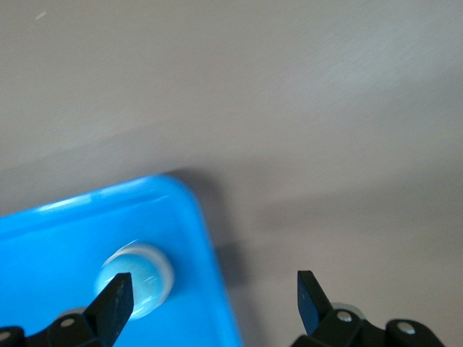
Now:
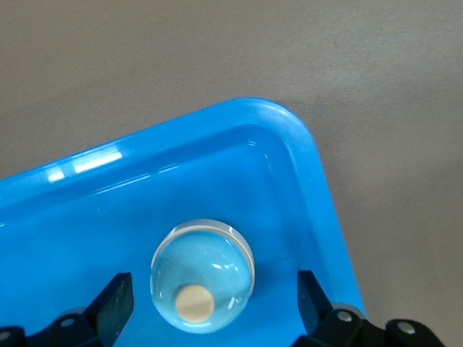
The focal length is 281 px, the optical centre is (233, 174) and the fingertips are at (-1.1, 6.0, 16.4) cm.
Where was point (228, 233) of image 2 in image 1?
[152, 254]
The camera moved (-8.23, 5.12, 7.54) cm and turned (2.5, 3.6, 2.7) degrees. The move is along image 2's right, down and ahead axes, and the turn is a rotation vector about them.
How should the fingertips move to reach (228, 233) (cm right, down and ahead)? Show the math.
Same point in image 1: (152, 254)
Lens distortion: small
Without the rotation = (152, 254) rotated by (-2.5, -3.6, -2.7) degrees = (136, 274)
Disparity in x = 136 - 228 = -92 px
Pixels from centre = 136 - 233 = -97 px
Depth = (focal length · move right - pixels from centre · move ahead) / disparity = (281 · (-8.23) - (-97) · 7.54) / (-92) = (-2312.63 - (-731.38)) / (-92) = -1581.25 / (-92) = 17.2 cm
Right of the camera = (x - centre x) · depth / focal length = (228 - 233) · 17.2 / 281 = -0.3 cm
Down from the camera = (y - centre y) · depth / focal length = (233 - 174) · 17.2 / 281 = 3.6 cm
From the fingertips = (right, down, depth) - fingertips = (-0.3, 3.6, 17.2) - (-1.1, 6.0, 16.4) = (0.8, -2.4, 0.8) cm
Between the fingers? no
